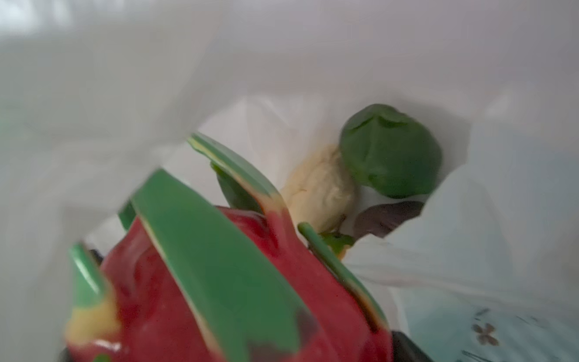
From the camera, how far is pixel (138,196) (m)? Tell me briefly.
In camera coordinates, pixel (138,196) has a depth of 0.071 metres.

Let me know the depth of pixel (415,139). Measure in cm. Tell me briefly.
The range from the camera to pixel (415,139) is 23.1 centimetres.

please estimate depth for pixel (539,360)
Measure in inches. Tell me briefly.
The camera sees pixel (539,360) at a depth of 8.2 inches.

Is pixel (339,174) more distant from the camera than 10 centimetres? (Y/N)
Y

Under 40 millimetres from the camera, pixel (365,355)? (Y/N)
N

